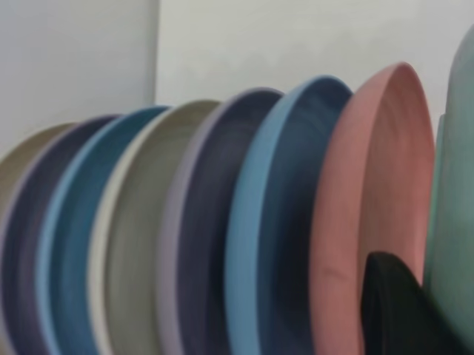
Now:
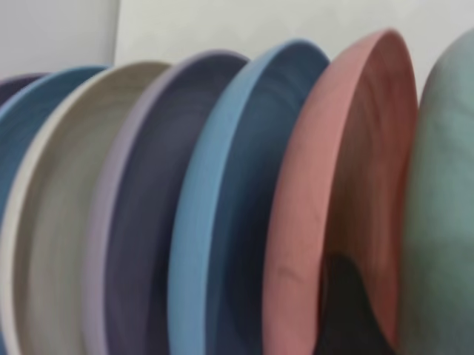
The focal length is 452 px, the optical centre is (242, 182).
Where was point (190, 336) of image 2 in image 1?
[246, 321]
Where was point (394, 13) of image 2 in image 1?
[403, 30]
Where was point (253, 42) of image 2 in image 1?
[277, 65]
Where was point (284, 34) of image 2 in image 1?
[304, 56]
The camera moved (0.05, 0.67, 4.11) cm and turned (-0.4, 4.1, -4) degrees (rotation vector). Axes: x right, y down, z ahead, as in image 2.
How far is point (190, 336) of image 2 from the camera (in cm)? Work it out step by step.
Match in image 1: (246, 321)
Lens distortion: small
Corrected for the turn = (246, 321) rotated by (0.4, -4.1, 4) degrees = (204, 317)
Shift in y = 317 - 336 = -19 px
Pixels from centre = 317 - 182 = 135 px
Depth = (focal length · move down - pixels from centre · move ahead) / shift = (452 · 0.67 - 135 · 4.11) / (-19) = (302.84 - 554.85) / (-19) = -252.01 / (-19) = 13.3 cm
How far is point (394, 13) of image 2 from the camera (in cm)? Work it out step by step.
Match in image 1: (403, 30)
Lens distortion: small
Corrected for the turn = (403, 30) rotated by (0.4, -4.1, 4) degrees = (378, 40)
Shift in y = 40 - 13 = 27 px
Pixels from centre = 40 - 182 = -142 px
Depth = (focal length · move down - pixels from centre · move ahead) / shift = (452 · 0.67 - (-142) · 4.11) / 27 = (302.84 - (-583.62)) / 27 = 886.46 / 27 = 32.8 cm
